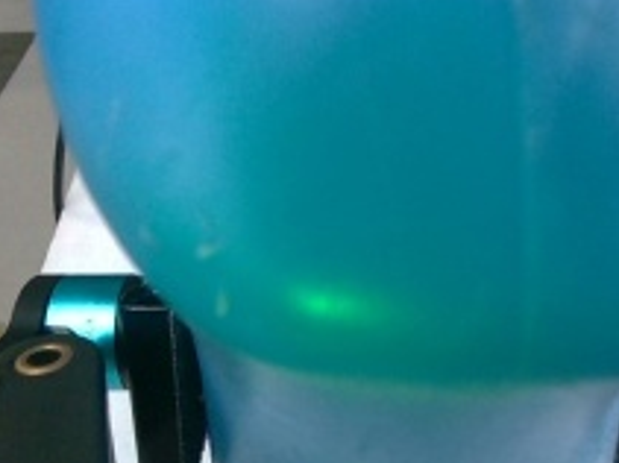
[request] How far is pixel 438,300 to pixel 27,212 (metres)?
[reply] The distance from pixel 438,300 to pixel 27,212 is 1.142 metres.
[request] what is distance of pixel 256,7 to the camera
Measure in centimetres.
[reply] The depth of pixel 256,7 is 4.5 centimetres.
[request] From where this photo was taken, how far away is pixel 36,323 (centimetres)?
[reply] Pixel 36,323 sits 8.0 centimetres from the camera.
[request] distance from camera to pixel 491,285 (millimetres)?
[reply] Pixel 491,285 has a depth from the camera of 49 millimetres.
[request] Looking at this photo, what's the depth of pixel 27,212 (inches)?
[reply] The camera sees pixel 27,212 at a depth of 42.5 inches.
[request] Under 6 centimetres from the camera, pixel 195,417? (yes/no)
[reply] No.
